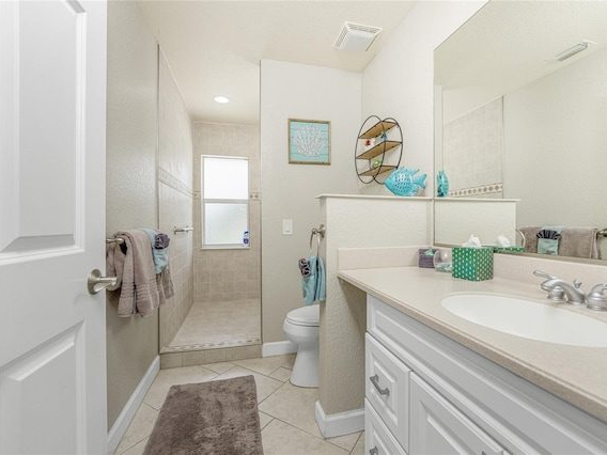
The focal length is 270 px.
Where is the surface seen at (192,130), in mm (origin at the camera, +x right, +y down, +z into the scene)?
(-1417, -1250, 3571)

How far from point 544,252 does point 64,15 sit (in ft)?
5.26

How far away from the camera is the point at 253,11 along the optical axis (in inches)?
68.1

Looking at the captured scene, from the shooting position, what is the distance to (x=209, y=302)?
11.9 feet

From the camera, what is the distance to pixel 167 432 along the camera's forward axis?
4.70 ft

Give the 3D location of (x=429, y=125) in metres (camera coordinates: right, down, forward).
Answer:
(0.73, -0.59, 1.55)

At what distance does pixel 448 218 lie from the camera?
1.42 meters

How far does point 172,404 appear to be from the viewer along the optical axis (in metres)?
1.66

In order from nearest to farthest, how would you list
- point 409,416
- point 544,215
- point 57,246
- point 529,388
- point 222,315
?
point 529,388
point 57,246
point 409,416
point 544,215
point 222,315

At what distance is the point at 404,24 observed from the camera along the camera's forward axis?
1739 mm

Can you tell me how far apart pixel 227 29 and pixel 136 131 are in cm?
96

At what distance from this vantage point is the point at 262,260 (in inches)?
88.3

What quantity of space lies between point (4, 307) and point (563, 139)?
5.00 feet

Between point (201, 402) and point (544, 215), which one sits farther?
point (201, 402)

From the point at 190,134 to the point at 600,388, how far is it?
150 inches

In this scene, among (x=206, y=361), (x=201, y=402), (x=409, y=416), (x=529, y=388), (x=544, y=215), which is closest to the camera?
(x=529, y=388)

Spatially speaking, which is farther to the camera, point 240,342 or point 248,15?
point 240,342

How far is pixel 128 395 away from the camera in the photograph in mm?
1549

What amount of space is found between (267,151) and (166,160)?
2.82ft

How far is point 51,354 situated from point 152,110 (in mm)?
1796

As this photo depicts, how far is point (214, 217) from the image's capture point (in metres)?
3.76

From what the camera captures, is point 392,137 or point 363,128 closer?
point 392,137

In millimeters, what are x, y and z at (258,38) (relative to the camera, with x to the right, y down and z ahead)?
(-323, -1366, 1982)
